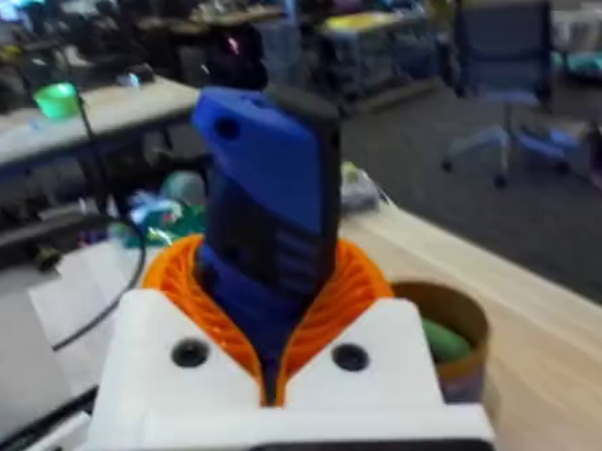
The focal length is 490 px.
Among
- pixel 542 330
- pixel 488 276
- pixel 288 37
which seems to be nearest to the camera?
pixel 542 330

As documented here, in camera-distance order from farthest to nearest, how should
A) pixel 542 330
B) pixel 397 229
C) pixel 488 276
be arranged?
pixel 397 229 → pixel 488 276 → pixel 542 330

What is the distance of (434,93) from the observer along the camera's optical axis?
5252mm

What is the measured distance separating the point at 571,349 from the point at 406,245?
32.0cm

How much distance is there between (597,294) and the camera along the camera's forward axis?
7.260ft

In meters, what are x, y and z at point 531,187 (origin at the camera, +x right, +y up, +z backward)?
(1.403, 0.232, -3.166)

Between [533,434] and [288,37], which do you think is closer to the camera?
[533,434]

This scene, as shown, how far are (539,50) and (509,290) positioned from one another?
2464mm

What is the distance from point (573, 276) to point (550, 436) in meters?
2.047

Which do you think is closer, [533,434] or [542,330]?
[533,434]

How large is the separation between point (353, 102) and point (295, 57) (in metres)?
0.739

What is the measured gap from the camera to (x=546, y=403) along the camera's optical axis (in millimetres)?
563

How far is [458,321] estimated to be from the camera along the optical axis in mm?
534

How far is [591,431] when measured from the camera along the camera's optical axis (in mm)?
526

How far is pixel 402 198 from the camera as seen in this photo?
3171 millimetres

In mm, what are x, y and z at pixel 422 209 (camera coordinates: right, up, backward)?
(714, 96, -3014)

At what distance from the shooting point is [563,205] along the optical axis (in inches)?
115.40

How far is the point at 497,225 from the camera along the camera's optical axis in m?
2.791

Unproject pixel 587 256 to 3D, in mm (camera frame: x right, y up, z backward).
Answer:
(1346, -147, -2460)

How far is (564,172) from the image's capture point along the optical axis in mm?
3312

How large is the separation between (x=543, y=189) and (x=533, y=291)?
2659mm

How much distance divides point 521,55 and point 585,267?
1210 mm
